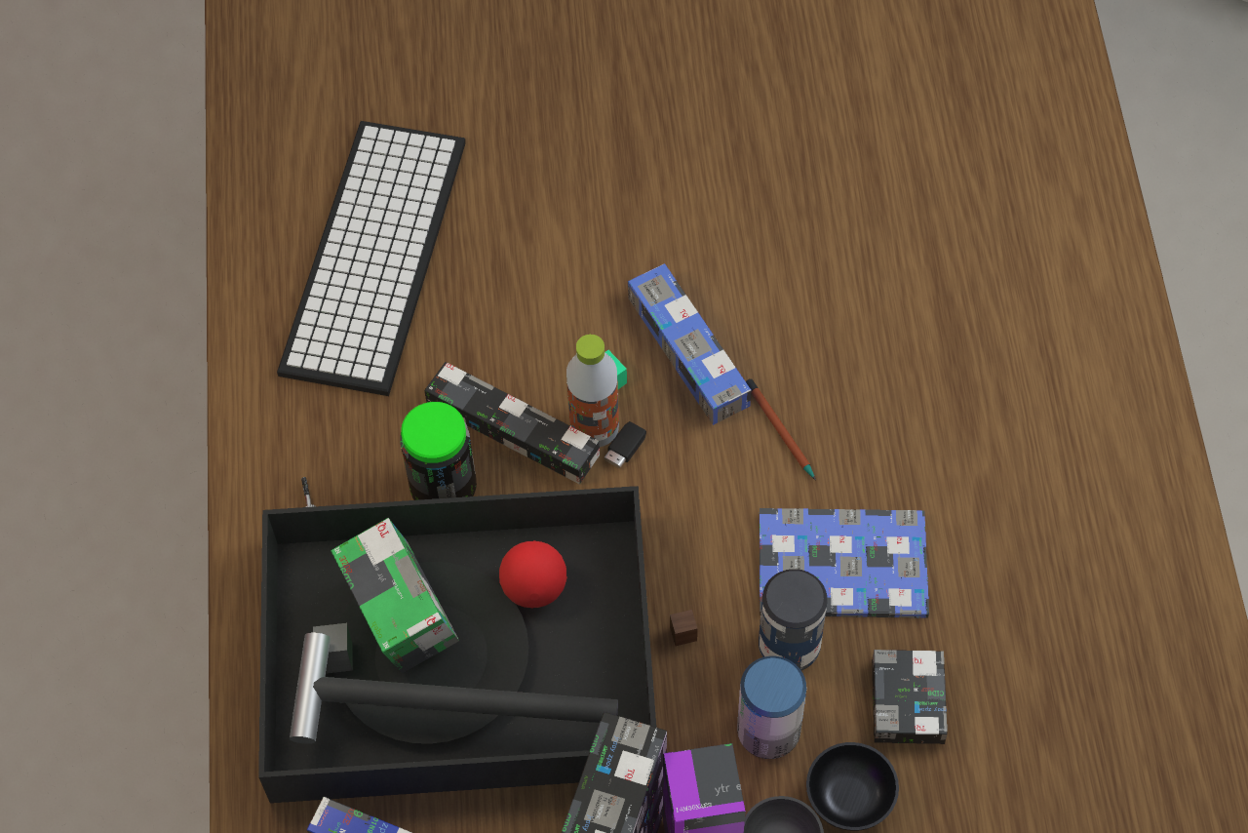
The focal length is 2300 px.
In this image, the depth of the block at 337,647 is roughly 2.38 meters.
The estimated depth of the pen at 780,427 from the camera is 2.56 meters.
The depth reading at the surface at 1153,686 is 2.41 meters.
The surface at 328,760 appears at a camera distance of 2.38 meters.
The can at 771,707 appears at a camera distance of 2.28 meters.
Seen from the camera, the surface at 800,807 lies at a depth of 2.33 meters.
